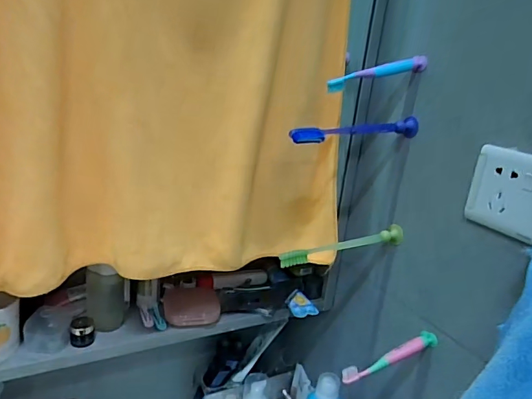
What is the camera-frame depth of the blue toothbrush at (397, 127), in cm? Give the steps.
Edges: (291, 139), (419, 126)
True size across the line of sight ≈ 15.5 cm
Apparent size = √((419 - 291)² + (139 - 126)²) = 129 px
Focal length ≈ 420 px
Depth = focal length · true size / apparent size = 420 · 15.5 / 129 = 50.5 cm
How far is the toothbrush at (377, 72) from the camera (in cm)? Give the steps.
Edges: (327, 85), (427, 61)
True size across the line of sight ≈ 12.5 cm
Apparent size = √((427 - 327)² + (85 - 61)²) = 103 px
Depth = focal length · true size / apparent size = 420 · 12.5 / 103 = 51.0 cm
